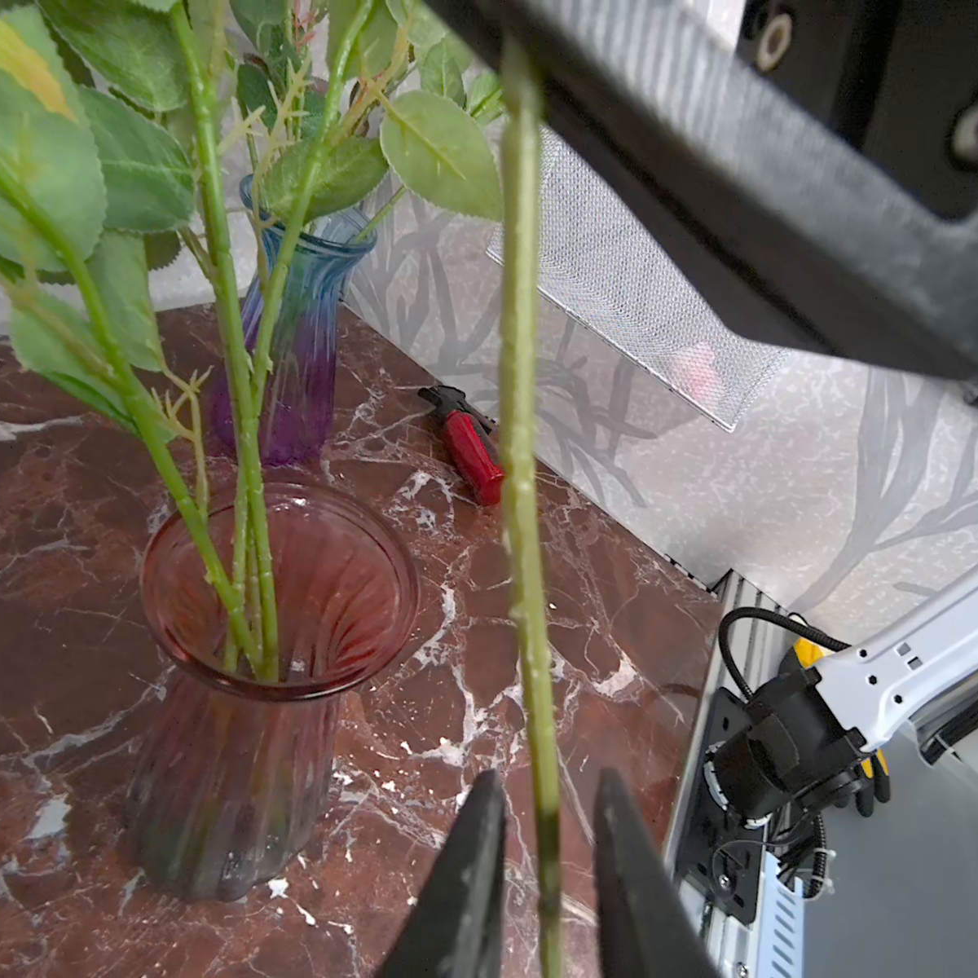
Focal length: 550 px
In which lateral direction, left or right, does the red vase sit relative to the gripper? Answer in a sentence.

That's left.

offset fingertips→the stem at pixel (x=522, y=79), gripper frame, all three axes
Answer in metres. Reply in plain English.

0.002 metres to the left, 0.097 metres up and 0.005 metres forward, gripper frame.

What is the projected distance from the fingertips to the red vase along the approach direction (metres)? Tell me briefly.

Approximately 0.107 metres.

